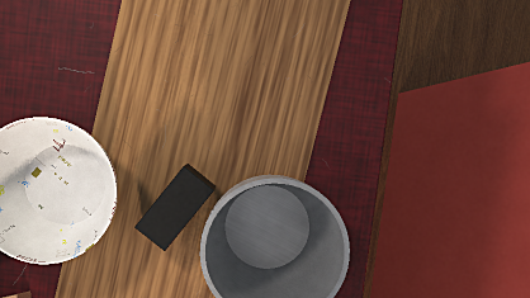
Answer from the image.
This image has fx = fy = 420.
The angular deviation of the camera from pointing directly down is 4 deg.
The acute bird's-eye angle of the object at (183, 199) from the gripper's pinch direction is 49 deg.
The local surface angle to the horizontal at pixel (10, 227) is 63 deg.
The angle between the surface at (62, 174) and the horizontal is 0 deg.
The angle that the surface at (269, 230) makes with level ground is 0 deg.
